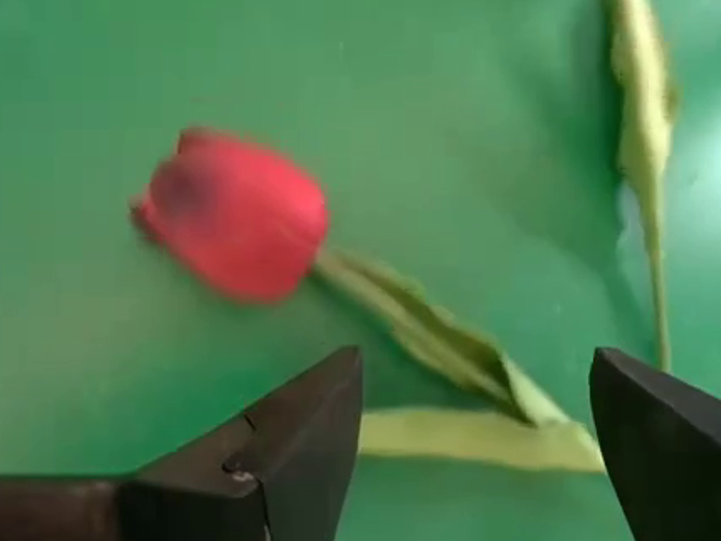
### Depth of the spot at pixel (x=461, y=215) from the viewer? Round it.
19 centimeters

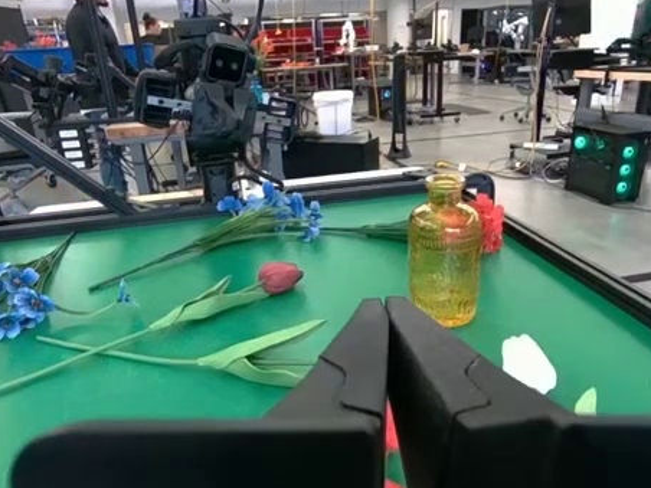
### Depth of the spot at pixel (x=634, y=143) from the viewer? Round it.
299 centimeters

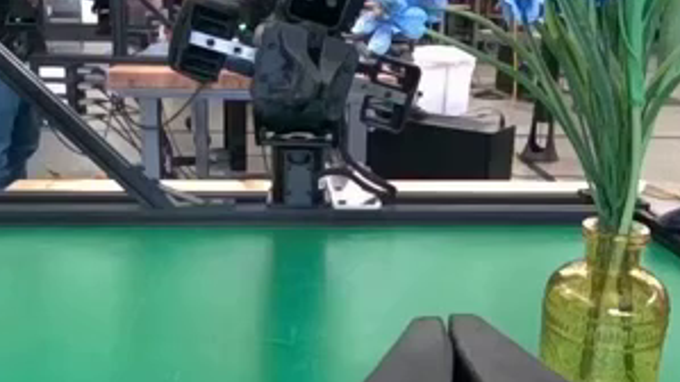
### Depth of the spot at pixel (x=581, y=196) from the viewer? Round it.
84 centimeters

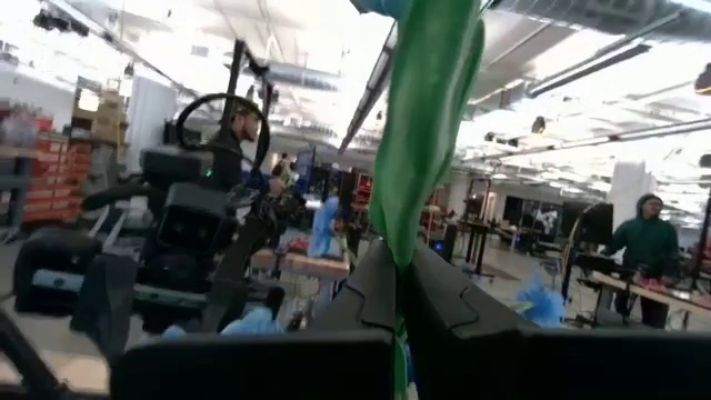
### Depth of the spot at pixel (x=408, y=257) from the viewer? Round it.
9 centimeters

